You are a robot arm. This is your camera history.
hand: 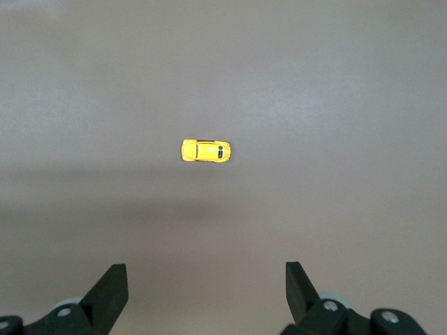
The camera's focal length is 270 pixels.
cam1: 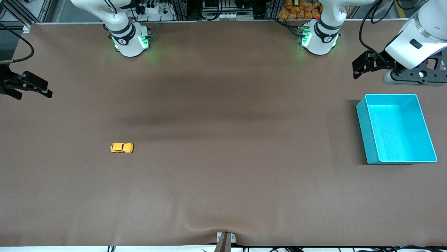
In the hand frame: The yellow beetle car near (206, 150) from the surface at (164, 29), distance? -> 10.9 inches
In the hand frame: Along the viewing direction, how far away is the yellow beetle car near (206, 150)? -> 22.2 inches
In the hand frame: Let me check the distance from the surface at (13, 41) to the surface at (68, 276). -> 21.7 inches
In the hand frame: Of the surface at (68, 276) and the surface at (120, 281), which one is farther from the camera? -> the surface at (68, 276)
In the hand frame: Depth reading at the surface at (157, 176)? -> 24.1 inches
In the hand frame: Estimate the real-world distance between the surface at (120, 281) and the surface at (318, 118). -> 21.0 inches
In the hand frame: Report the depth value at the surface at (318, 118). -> 22.8 inches
